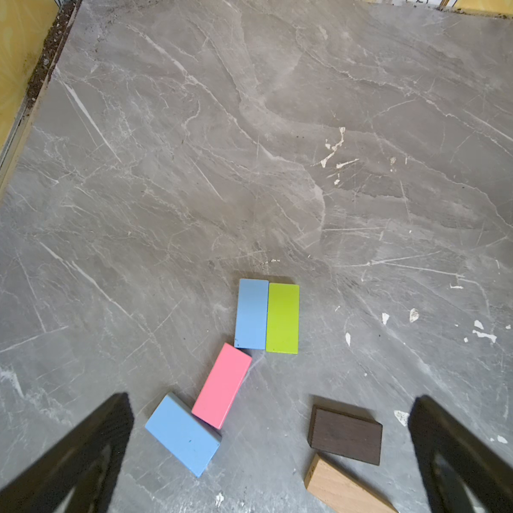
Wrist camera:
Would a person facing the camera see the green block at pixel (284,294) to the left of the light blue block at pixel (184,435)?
yes
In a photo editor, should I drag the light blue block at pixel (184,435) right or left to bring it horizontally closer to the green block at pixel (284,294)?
right
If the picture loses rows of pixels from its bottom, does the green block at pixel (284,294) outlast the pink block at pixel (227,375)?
yes
